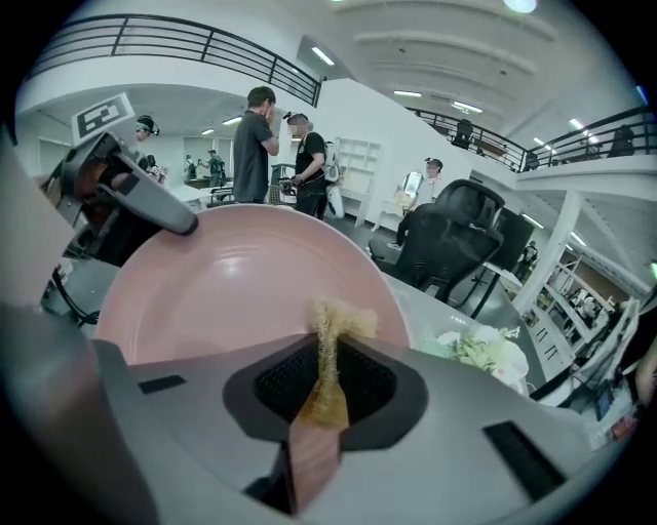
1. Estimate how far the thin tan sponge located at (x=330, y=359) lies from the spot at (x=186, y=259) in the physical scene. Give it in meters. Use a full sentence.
The real-world distance between the spot at (x=186, y=259) and the thin tan sponge located at (x=330, y=359) is approximately 0.153 m.
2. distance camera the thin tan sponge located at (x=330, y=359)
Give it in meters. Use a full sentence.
The depth of the thin tan sponge located at (x=330, y=359) is 0.101 m.
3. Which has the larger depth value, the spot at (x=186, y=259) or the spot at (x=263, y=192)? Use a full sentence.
Given the spot at (x=186, y=259) and the spot at (x=263, y=192), the farther one from the lens is the spot at (x=263, y=192).
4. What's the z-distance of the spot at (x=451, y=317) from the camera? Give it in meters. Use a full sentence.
The estimated depth of the spot at (x=451, y=317) from the camera is 0.404 m.
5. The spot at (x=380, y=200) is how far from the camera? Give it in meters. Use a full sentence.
The spot at (x=380, y=200) has a depth from the camera of 3.168 m.
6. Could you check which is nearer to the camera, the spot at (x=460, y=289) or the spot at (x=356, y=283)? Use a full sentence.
Weighing the spot at (x=460, y=289) against the spot at (x=356, y=283) for camera distance, the nearer is the spot at (x=356, y=283).
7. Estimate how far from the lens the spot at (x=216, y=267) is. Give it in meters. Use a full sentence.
The camera is separated from the spot at (x=216, y=267) by 0.128 m.
